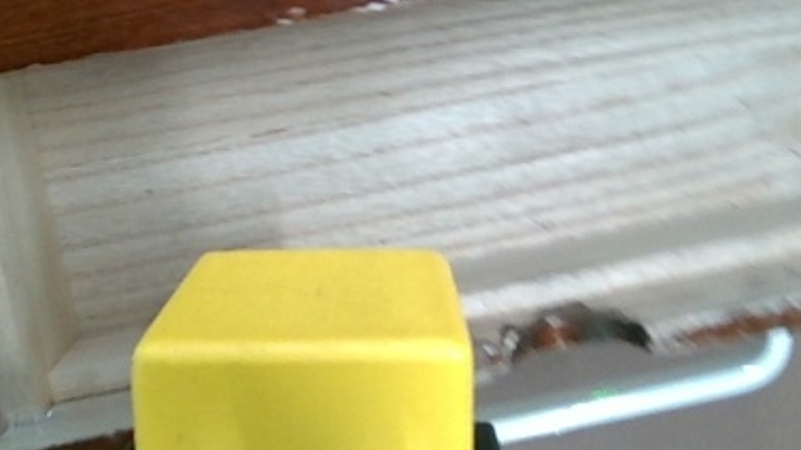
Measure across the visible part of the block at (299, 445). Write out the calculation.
Real size ≈ 5.0 cm
Edges: (135, 448), (475, 443)
Size in pixels = sqrt((475 - 135)^2 + (448 - 443)^2) = 340 px
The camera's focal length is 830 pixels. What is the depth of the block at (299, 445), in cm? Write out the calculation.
Distance from the camera = focal length * real size / size in pixels = 830 * 5.0 / 340 = 12.2 cm
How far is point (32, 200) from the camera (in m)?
0.260
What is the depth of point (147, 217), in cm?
27.9
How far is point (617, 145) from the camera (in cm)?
28.9
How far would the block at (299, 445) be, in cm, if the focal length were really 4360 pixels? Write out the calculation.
Distance from the camera = focal length * real size / size in pixels = 4360 * 5.0 / 340 = 64.1 cm
